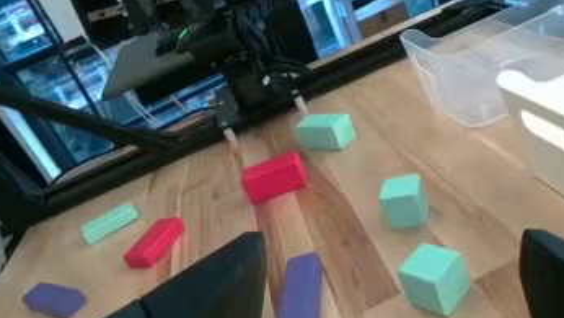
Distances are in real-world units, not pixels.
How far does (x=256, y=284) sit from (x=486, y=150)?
1.311 ft

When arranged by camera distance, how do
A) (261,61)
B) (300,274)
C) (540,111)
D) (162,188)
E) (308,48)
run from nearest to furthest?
(540,111) → (300,274) → (162,188) → (261,61) → (308,48)

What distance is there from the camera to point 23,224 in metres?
0.773

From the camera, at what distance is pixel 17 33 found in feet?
10.107

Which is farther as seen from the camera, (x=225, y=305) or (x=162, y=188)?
(x=162, y=188)

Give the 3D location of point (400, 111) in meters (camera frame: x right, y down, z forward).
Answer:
(0.137, -0.055, 0.601)

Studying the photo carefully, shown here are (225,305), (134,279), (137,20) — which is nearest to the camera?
(225,305)

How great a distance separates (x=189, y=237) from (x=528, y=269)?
1.560 ft

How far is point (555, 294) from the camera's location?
0.085 meters

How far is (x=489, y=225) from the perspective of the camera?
14.40 inches

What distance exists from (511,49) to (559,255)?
1.383 ft

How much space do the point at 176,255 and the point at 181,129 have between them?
0.333 metres

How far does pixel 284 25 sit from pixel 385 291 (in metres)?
0.702

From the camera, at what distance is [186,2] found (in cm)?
56.9

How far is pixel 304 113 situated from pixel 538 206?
40.3cm

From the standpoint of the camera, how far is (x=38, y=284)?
56.5cm

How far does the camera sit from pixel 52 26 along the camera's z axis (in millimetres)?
2888

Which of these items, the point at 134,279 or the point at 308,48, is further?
the point at 308,48

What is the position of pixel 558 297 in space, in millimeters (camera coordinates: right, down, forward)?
(47, 23, 84)

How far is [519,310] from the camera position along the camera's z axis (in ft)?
0.953

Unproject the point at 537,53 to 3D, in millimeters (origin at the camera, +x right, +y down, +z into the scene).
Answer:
(235, -98, 463)

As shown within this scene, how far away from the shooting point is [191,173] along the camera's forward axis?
698mm
